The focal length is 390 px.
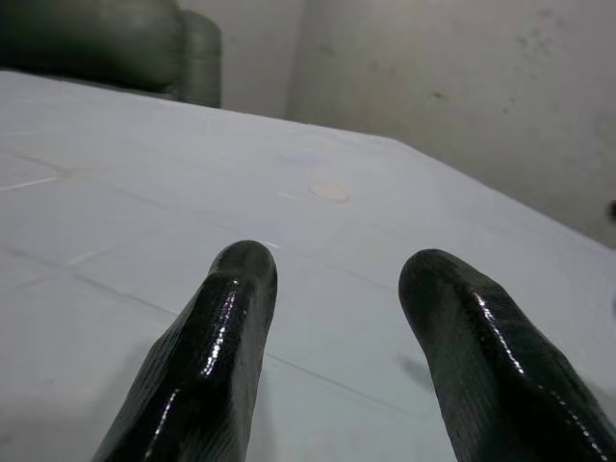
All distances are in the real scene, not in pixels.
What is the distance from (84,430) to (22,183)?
0.23 metres

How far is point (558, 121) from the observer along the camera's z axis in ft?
2.72

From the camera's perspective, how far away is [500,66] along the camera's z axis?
2.818ft

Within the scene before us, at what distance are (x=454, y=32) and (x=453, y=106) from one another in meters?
0.18

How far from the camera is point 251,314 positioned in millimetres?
73

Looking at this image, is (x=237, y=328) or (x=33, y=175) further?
(x=33, y=175)

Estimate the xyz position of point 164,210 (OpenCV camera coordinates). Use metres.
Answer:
(-0.121, -0.016, 0.314)

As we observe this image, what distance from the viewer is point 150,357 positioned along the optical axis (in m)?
0.06

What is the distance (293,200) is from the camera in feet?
1.33

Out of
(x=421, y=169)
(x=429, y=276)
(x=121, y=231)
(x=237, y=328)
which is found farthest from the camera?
(x=421, y=169)

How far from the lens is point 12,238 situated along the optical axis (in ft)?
0.76

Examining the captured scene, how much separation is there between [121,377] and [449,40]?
1015 mm

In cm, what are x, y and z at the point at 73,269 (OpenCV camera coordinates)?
(-13.8, 2.3, 22.1)

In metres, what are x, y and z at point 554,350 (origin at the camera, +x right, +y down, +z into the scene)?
(0.040, 0.020, 0.064)

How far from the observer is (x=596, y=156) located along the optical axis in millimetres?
817

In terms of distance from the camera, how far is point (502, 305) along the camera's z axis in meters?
0.07

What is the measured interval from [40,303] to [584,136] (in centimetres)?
97.9

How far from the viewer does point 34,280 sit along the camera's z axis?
8.08 inches

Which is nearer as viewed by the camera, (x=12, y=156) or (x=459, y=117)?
(x=12, y=156)

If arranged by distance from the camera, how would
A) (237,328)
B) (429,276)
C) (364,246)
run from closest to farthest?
(237,328) → (429,276) → (364,246)

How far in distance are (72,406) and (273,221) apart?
221 millimetres

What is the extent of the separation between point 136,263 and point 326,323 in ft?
0.41

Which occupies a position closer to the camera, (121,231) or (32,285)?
(32,285)
